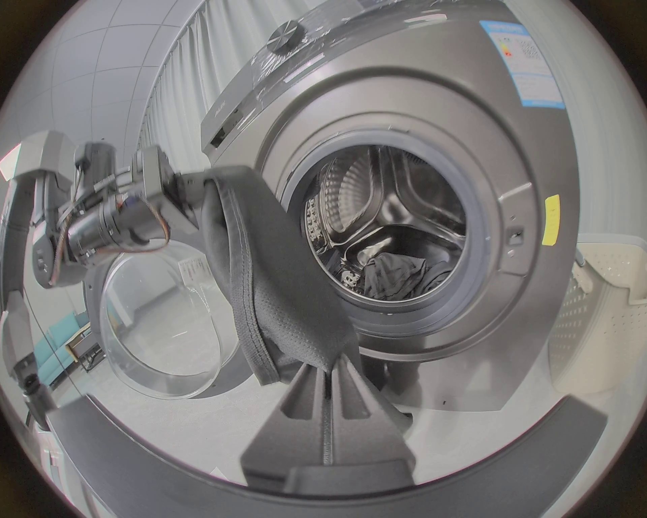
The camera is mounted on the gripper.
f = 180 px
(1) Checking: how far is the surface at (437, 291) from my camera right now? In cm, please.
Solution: The depth is 27.6 cm.
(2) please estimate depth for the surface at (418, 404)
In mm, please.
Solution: Depth: 334 mm.
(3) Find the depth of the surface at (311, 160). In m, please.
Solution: Close to 0.223 m.
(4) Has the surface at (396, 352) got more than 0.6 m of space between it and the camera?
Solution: no
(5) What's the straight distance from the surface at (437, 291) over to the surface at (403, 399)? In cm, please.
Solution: ~31.7 cm
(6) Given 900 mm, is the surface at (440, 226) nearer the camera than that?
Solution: yes
